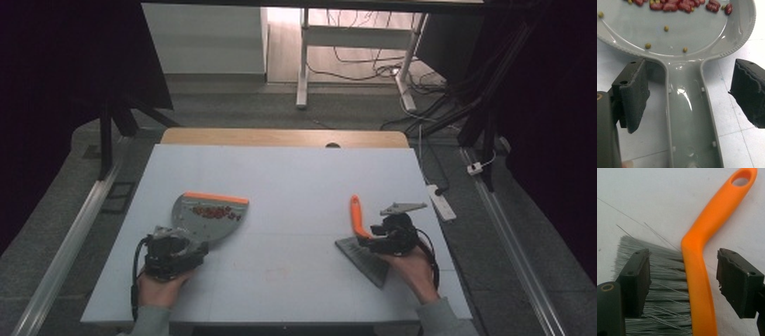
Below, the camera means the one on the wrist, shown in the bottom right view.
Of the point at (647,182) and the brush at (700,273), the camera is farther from the point at (647,182).
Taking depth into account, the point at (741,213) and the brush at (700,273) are 81 mm apart.
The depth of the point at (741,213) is 154 mm.
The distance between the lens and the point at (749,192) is 163 mm.
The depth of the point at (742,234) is 145 mm.
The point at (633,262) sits 80 mm from the camera.
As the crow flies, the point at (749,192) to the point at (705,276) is 107 mm.
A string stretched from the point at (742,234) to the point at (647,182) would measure 126 mm.
